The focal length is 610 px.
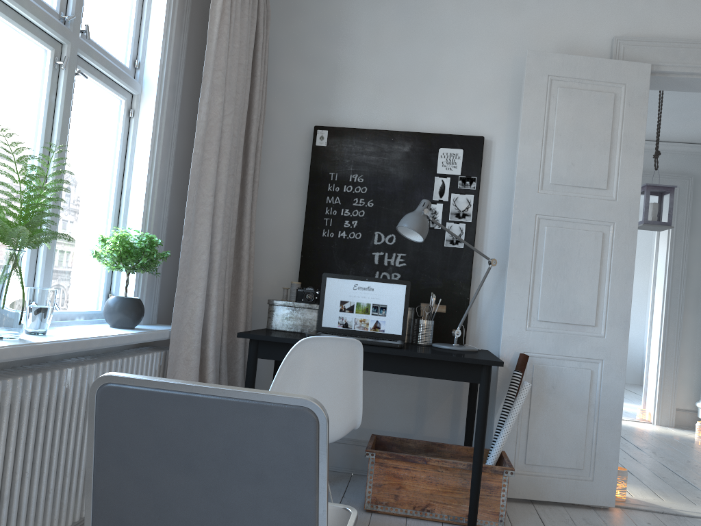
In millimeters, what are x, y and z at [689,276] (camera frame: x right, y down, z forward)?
(3385, 22, 6069)

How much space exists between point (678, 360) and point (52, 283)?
228 inches

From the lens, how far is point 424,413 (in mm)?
3338

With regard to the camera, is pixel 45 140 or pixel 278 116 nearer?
pixel 45 140

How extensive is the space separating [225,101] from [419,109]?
1152 millimetres

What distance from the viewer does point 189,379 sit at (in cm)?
269

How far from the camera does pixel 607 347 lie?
3.15m

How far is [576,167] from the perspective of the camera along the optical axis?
10.4ft

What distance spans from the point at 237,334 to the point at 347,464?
44.8 inches

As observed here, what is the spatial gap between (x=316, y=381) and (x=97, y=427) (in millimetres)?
1117

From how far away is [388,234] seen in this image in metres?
3.35

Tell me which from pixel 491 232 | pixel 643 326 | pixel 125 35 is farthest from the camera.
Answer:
pixel 643 326

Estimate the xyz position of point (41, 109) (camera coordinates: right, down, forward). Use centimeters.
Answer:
(-106, -56, 209)

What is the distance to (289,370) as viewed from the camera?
2.10m

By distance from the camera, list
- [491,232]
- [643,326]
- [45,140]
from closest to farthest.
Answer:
[45,140] → [491,232] → [643,326]

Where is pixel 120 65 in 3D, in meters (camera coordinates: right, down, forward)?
(-0.96, -0.87, 2.53)

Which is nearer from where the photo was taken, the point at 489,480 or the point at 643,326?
the point at 489,480

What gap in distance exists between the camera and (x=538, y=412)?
3129 mm

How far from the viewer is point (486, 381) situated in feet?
8.48

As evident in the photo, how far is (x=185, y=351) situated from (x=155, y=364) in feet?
0.50

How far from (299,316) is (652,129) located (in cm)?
439

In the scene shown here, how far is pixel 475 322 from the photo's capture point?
10.9ft
